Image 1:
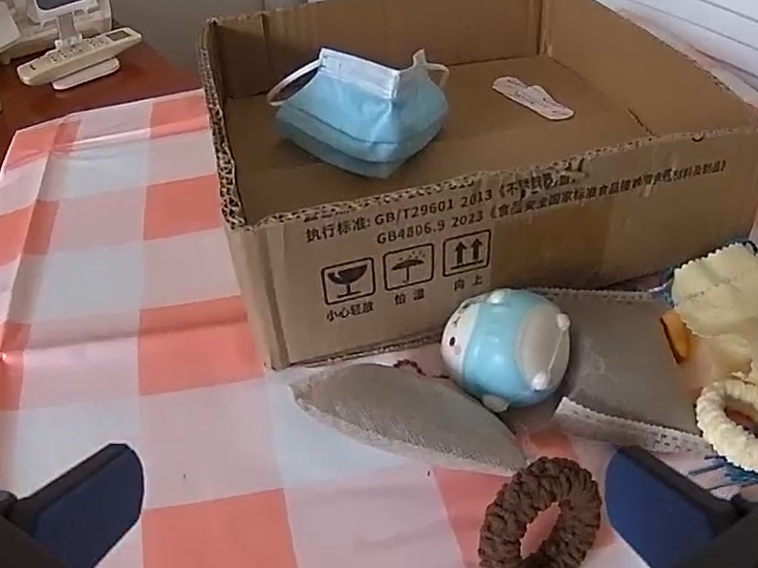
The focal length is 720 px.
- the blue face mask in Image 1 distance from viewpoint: 34.9 centimeters.
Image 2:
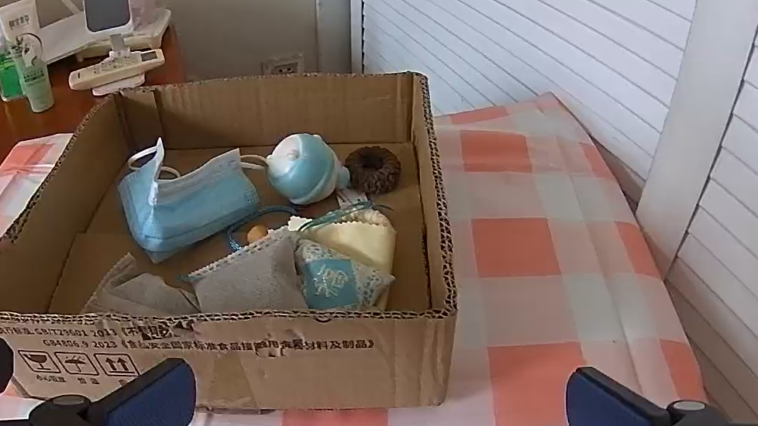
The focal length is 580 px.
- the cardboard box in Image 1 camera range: 27.6 centimeters.
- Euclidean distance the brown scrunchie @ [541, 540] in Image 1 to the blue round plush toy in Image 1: 6.9 centimeters.
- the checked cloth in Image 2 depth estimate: 38.2 centimeters.
